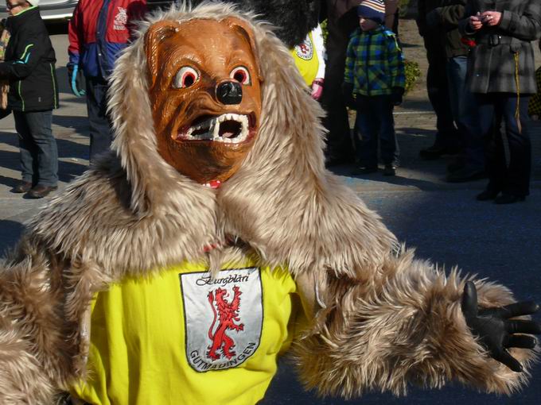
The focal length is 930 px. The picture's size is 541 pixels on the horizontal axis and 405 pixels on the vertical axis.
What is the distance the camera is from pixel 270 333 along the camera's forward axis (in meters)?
2.51

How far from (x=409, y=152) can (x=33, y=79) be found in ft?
11.7

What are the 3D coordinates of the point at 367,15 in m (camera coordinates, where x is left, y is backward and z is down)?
(-0.78, -7.53, -1.52)

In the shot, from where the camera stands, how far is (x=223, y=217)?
2391mm

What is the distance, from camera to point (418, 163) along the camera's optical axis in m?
8.41

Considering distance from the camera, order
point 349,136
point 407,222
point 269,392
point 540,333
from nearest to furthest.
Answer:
point 540,333 < point 269,392 < point 407,222 < point 349,136

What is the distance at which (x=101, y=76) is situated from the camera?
7.04m

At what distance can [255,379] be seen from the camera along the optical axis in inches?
101

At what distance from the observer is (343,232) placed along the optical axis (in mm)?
2449

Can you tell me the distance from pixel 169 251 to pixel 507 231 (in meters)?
4.40

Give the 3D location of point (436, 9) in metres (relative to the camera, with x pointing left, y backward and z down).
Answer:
(-1.35, -7.57, -1.58)

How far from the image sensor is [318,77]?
6027mm

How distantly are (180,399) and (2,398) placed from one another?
0.45 metres

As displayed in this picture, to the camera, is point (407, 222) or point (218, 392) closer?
point (218, 392)

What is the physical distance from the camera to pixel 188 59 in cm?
241

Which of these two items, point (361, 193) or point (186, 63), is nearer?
point (186, 63)

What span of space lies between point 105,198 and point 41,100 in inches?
217

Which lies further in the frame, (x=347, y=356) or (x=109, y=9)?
(x=109, y=9)

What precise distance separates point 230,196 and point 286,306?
37cm

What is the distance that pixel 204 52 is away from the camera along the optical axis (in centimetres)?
242

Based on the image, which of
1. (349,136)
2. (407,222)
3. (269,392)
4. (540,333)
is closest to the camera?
(540,333)

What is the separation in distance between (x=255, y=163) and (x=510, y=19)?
447cm

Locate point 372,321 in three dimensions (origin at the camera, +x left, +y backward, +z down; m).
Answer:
(-0.27, -2.47, 0.32)
